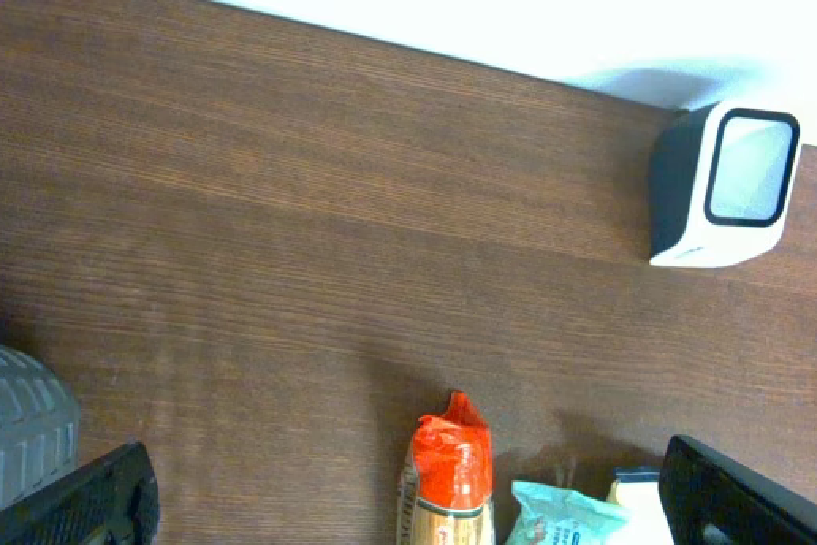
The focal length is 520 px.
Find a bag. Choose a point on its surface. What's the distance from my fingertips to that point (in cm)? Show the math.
Where the fingertips would meet: at (407, 468), depth ~ 9.5 cm
Bag: at (447, 480), depth ~ 33.2 cm
Ahead = object depth - fingertip depth = 33.2 - 9.5 = 23.7 cm
Right of the fingertips ~ 2.3 cm
Down from the fingertips ~ 9.2 cm
Straight-line distance = sqrt(ahead**2 + right**2 + down**2) = sqrt(23.7**2 + 2.3**2 + 9.2**2) = 25.5 cm
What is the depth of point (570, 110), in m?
0.45
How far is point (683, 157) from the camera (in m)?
0.40
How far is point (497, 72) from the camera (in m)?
0.44
